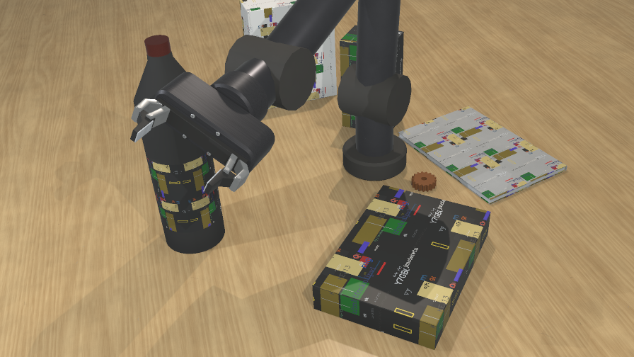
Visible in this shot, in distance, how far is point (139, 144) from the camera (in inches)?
48.22

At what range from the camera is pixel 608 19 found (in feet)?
5.150

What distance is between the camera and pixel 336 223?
1.013 meters

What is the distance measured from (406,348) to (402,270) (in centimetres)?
10.1

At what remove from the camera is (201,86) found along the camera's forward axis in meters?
0.769

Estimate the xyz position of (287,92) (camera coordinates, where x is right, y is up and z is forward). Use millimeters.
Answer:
(-36, 107, 840)

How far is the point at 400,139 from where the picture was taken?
3.702 feet

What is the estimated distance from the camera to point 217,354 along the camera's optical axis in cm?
82.1

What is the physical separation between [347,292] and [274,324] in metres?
0.103

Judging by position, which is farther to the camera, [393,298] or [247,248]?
[247,248]

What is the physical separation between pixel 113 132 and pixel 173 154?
439 millimetres

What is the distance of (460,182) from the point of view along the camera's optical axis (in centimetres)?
108.0

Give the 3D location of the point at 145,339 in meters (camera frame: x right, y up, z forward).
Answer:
(-0.215, -0.202, 0.846)

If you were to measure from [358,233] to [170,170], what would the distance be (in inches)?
10.46

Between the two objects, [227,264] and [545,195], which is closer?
[227,264]

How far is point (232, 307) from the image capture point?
88.3 cm

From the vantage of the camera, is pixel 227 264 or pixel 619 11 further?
pixel 619 11
